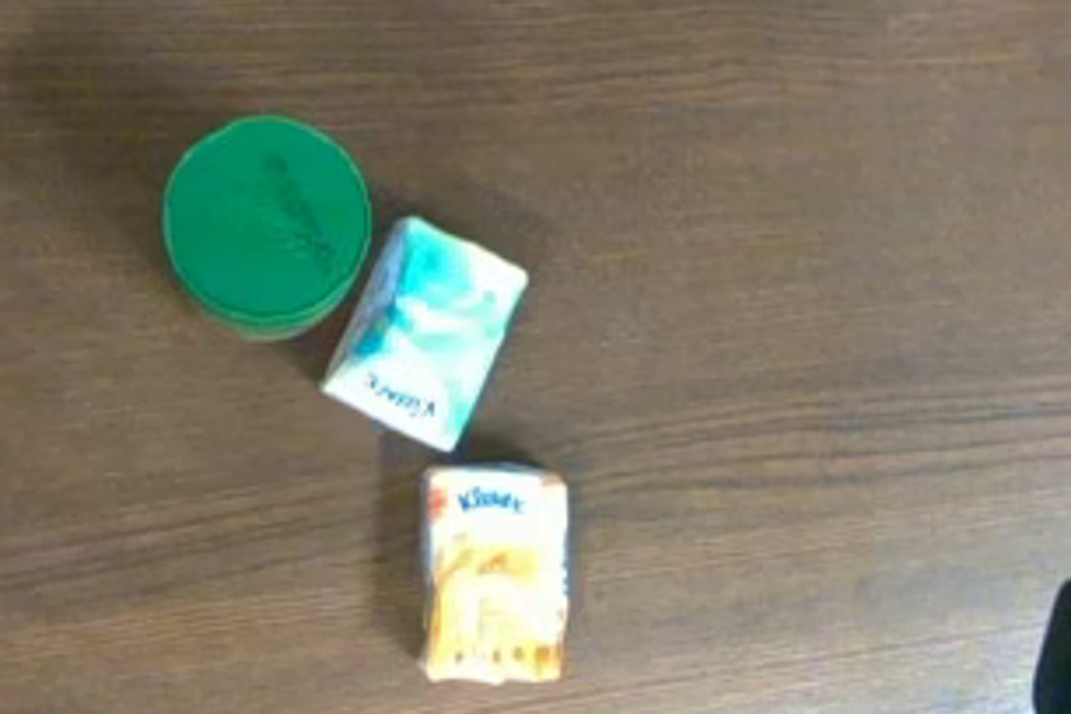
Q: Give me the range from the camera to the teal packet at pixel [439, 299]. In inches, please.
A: 16.6 in from the camera.
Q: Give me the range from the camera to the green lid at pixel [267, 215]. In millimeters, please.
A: Maybe 363 mm.
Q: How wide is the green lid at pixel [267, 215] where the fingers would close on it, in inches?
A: That'd be about 2.5 in.
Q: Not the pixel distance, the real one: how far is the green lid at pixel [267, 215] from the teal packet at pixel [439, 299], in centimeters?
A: Just about 8.3 cm.
